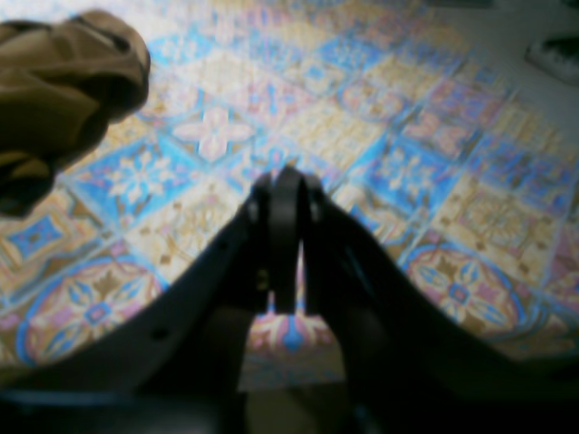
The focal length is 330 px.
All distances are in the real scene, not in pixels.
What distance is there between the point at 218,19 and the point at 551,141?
1.536ft

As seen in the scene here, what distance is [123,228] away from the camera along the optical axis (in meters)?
0.24

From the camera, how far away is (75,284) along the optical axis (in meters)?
0.22

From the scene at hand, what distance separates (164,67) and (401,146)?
11.38 inches

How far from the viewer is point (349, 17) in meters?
0.54

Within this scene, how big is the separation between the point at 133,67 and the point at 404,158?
294mm

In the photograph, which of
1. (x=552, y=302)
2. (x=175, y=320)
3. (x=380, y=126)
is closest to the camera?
(x=175, y=320)

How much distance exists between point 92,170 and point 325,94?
0.827 ft

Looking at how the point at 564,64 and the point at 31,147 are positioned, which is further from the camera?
the point at 564,64

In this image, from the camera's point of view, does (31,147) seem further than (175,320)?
Yes

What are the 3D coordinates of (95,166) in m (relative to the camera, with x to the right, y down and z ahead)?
(-0.166, -0.043, 0.283)

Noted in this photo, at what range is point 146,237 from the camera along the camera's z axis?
24.2cm

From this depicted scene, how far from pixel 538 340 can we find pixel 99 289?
0.980 ft

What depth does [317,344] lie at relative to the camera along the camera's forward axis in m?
0.21

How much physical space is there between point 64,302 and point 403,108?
364 mm

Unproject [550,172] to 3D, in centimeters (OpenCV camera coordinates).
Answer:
(25.8, -4.4, 32.4)

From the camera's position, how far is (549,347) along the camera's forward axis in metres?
0.23

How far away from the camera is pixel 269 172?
294 millimetres

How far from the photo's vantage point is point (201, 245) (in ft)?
0.79

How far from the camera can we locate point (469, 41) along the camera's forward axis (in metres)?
0.51

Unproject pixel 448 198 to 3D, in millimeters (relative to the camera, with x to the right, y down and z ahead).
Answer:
(141, -16, 291)

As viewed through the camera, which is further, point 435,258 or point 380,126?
point 380,126

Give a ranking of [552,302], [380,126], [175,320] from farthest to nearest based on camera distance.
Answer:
[380,126]
[552,302]
[175,320]
